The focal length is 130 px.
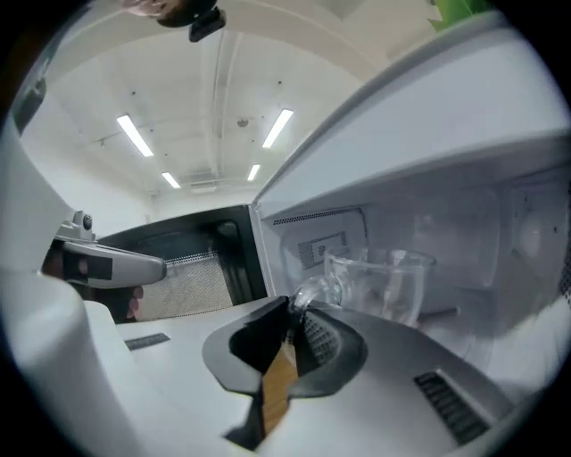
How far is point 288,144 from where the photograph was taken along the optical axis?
4.253 meters

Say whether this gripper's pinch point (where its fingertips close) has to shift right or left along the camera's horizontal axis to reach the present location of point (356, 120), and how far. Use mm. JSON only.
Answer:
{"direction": "right", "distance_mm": 34}

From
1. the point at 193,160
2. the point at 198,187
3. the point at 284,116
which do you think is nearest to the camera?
the point at 284,116

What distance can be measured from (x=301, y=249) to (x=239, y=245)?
0.107m

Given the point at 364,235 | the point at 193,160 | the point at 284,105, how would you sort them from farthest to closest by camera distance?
the point at 193,160 → the point at 284,105 → the point at 364,235

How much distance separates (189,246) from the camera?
186 mm

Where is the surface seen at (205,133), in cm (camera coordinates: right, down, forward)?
(-207.3, -240.6, 261.5)

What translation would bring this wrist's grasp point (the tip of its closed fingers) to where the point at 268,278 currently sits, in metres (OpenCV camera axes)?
(-0.028, 0.026, 0.110)

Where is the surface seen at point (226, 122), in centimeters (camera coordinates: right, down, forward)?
(-153.6, -262.3, 260.5)

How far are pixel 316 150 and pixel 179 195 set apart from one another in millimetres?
6680

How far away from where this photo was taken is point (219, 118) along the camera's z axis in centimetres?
229.9

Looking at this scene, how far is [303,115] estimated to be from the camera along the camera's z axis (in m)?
3.041

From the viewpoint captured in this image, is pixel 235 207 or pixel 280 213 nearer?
pixel 280 213

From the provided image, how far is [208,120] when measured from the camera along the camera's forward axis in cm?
226.0

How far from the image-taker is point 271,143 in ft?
9.297

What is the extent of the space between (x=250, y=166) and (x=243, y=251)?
5.595 meters

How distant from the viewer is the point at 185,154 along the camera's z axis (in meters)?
3.134

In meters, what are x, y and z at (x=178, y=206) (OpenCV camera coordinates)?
(-4.555, -0.984, 4.638)

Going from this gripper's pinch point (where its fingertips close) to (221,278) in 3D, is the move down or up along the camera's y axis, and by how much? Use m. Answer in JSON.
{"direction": "down", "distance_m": 0.030}

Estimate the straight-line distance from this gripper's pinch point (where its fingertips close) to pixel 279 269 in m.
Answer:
0.114

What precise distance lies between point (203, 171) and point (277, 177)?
5.767 metres

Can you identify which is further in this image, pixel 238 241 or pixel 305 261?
pixel 305 261

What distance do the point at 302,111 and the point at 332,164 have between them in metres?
4.182

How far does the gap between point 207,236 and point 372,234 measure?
362mm

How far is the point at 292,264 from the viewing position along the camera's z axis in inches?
9.18

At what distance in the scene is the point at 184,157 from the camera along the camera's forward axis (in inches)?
126.71

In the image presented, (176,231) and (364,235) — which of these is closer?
(176,231)
